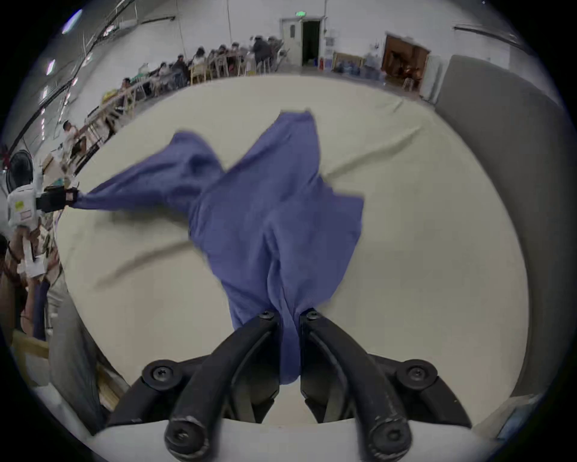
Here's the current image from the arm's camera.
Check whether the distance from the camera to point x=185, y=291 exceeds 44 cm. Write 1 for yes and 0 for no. 0
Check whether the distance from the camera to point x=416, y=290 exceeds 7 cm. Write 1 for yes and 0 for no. 1
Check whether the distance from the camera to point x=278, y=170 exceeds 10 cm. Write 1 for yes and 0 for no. 1
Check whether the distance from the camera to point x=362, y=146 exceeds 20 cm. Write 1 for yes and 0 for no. 1
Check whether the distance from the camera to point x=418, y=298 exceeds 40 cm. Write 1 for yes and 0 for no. 0
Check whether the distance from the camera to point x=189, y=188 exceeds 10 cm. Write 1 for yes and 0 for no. 1
